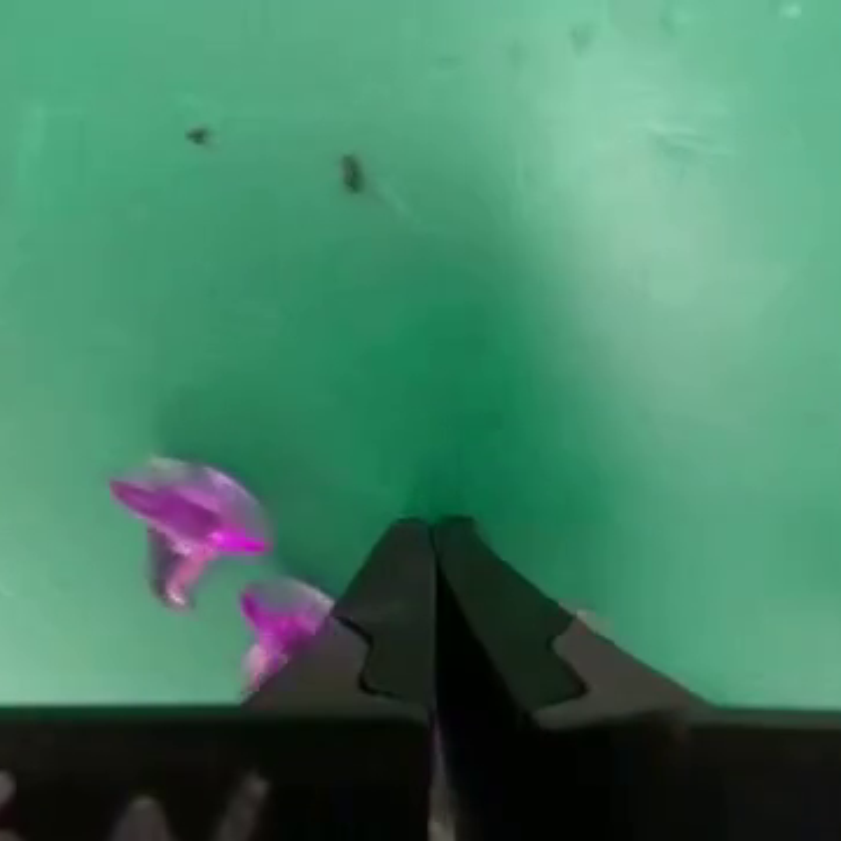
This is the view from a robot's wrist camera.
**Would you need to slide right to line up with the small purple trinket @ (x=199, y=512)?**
Nope.

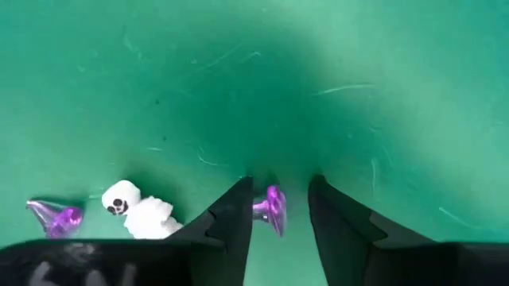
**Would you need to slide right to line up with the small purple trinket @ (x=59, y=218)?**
Nope.

